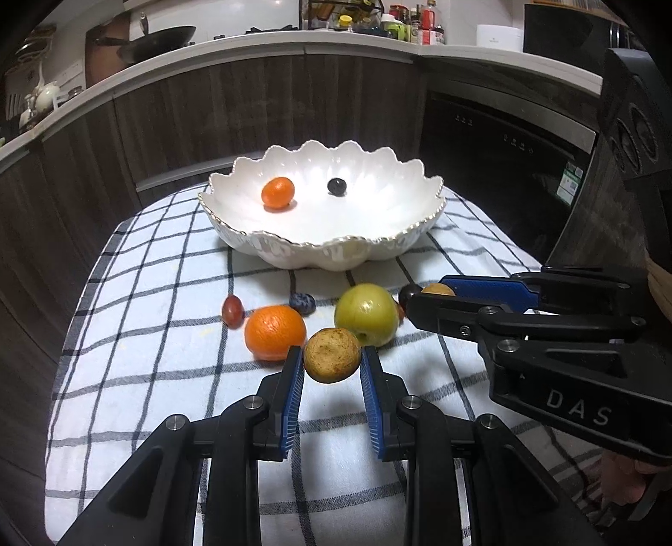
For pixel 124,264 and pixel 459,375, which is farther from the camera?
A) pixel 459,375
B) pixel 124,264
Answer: B) pixel 124,264
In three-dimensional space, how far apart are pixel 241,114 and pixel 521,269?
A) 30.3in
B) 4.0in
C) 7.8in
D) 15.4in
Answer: A) 30.3in
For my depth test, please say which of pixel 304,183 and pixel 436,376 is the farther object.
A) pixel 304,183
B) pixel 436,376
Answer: A) pixel 304,183
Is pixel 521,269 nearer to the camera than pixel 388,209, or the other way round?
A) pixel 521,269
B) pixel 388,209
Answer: A) pixel 521,269
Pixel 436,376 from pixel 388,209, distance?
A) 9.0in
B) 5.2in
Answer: A) 9.0in
